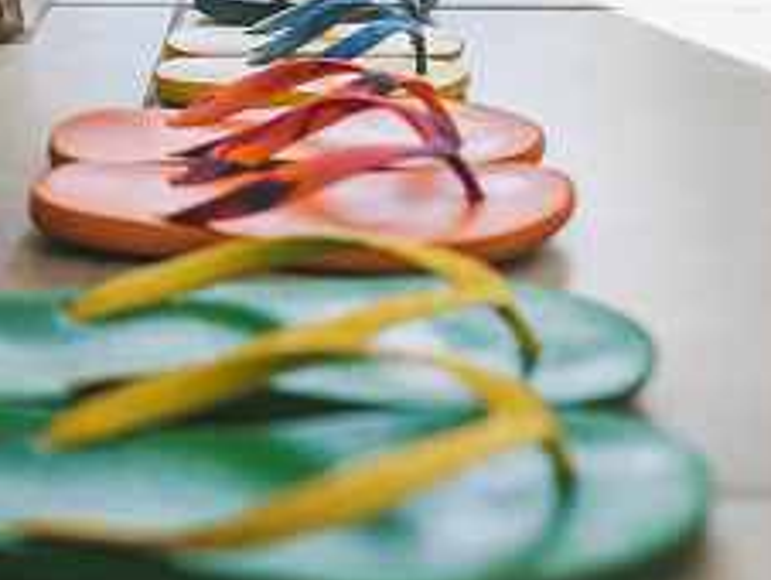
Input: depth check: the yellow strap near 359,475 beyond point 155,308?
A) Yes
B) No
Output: B)
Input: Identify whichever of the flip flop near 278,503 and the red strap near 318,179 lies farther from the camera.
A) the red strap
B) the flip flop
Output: A)
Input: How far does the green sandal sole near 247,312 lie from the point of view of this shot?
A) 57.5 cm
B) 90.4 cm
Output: B)
